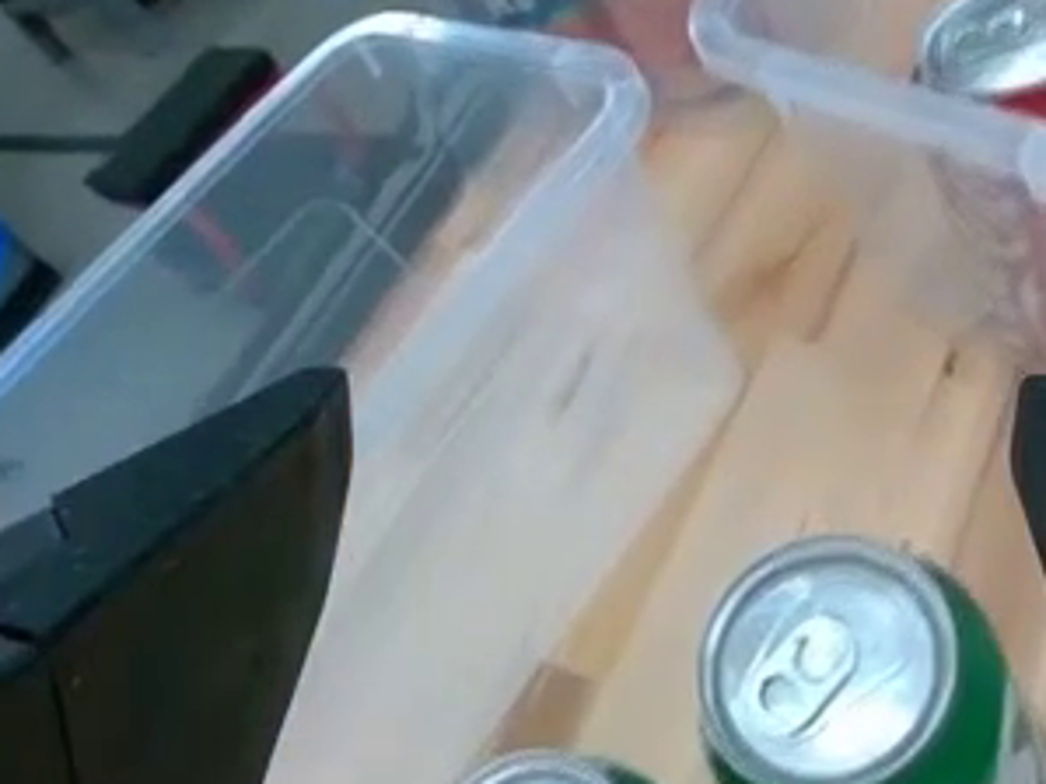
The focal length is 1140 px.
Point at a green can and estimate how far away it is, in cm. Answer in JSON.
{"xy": [869, 733], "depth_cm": 21.4}
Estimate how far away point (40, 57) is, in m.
3.915
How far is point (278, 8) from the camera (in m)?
3.256
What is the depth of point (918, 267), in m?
0.407
